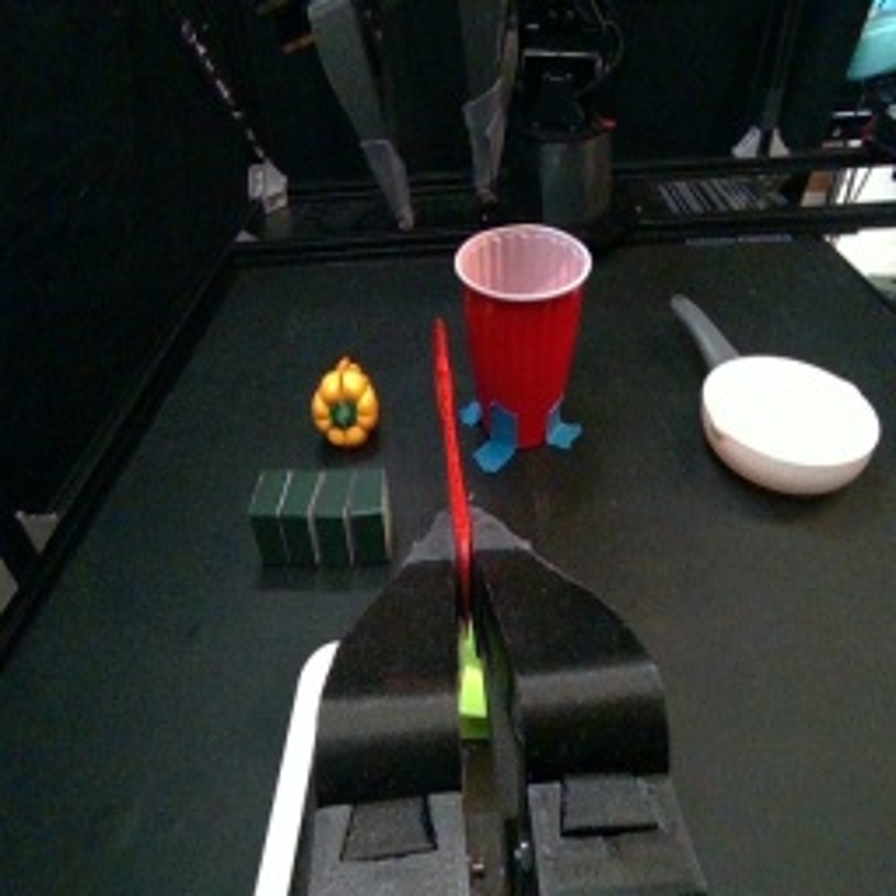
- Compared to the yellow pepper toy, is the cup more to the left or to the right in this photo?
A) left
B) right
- B
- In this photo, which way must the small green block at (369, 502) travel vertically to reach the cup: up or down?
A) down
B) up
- B
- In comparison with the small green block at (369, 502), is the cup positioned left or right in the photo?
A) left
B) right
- B
